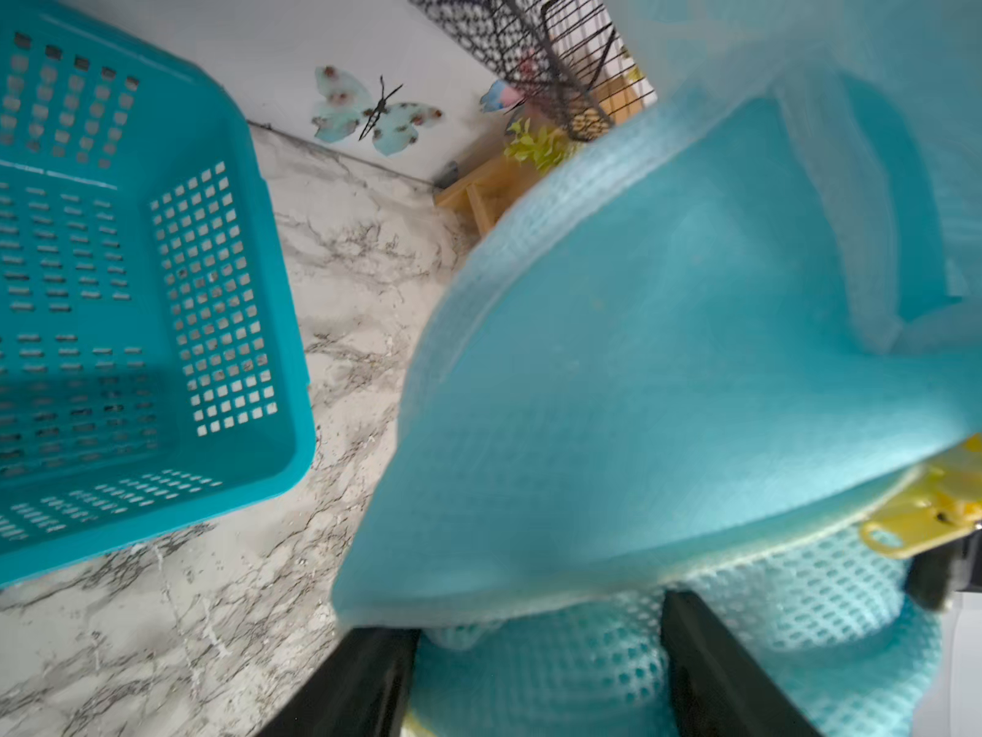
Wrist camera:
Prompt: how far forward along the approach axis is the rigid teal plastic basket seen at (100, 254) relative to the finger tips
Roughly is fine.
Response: 0.23m.

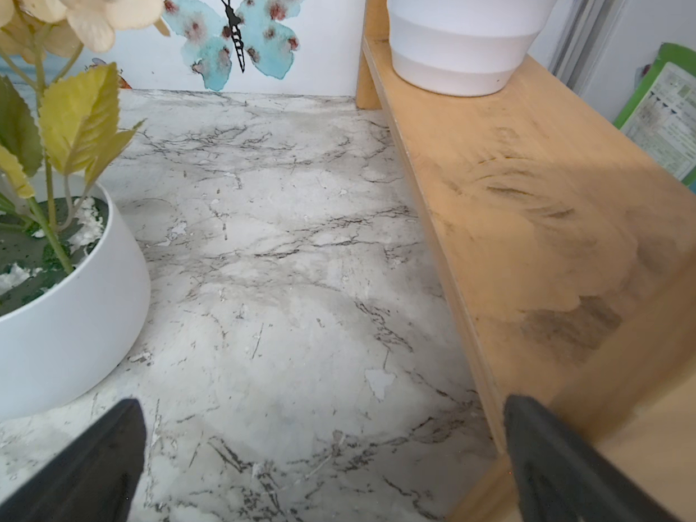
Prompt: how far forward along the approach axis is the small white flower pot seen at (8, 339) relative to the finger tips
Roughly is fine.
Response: 0.04m.

